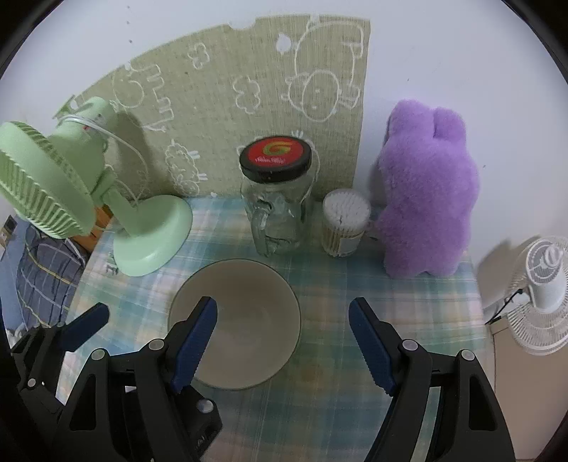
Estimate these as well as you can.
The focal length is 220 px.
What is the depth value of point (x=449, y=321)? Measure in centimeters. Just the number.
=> 21.4
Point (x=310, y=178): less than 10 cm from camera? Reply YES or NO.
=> NO.
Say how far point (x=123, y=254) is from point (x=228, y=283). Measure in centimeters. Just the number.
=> 23.3
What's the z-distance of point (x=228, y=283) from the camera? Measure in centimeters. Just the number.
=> 21.9
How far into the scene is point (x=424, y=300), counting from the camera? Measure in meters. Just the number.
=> 0.238
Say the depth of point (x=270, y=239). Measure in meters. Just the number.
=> 0.249
